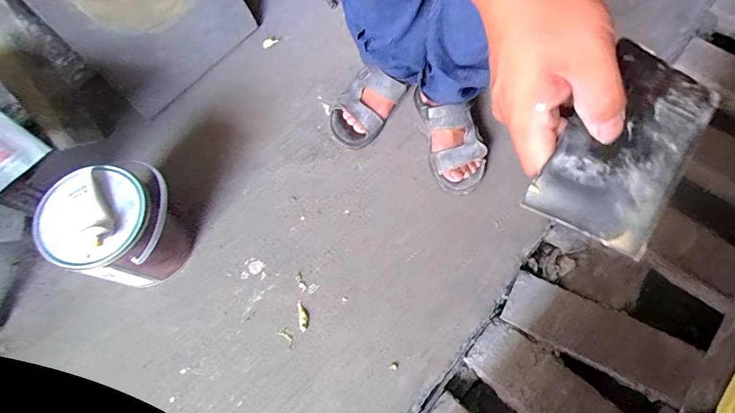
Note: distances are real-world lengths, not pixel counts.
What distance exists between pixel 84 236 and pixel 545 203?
554 mm

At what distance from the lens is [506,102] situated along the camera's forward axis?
229 mm

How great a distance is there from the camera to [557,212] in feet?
0.743

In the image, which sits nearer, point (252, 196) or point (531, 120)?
point (531, 120)

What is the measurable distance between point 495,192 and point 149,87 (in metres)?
0.686

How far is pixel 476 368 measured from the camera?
0.687 m

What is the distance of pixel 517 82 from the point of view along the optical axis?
21.8cm

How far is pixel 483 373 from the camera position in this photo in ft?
2.247

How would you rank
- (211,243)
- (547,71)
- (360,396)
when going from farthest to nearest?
(211,243) → (360,396) → (547,71)

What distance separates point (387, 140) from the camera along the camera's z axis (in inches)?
30.50

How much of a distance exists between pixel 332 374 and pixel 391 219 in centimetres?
28.1

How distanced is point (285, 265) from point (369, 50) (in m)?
0.395

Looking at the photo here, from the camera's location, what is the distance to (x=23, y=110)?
0.784 m

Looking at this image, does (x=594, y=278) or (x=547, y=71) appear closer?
(x=547, y=71)

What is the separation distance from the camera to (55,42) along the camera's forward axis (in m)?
0.721

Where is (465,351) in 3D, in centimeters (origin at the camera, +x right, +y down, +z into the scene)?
(17.3, 25.7, 69.0)

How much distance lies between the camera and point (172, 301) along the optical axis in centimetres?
66.4

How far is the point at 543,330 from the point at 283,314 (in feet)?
1.511

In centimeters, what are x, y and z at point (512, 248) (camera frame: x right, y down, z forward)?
(25.5, 7.4, 68.7)

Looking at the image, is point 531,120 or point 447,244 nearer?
point 531,120

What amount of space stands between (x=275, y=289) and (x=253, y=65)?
1.559 feet

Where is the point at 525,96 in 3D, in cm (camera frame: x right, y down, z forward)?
(8.8, -6.1, 21.7)

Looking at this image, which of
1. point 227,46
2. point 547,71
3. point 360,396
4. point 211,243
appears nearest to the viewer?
point 547,71
